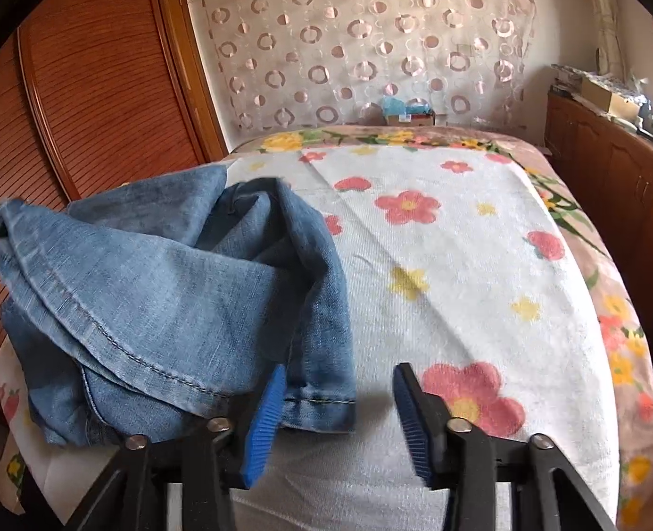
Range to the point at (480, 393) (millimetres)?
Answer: The depth is 132 millimeters.
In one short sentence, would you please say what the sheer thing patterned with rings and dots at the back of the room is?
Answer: It is a curtain.
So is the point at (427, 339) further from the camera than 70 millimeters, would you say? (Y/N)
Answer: Y.
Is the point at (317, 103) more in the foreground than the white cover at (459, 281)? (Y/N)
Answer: N.
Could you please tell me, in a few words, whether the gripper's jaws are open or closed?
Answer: Open, holding nothing
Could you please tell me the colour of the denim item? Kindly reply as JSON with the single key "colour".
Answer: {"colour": "blue"}
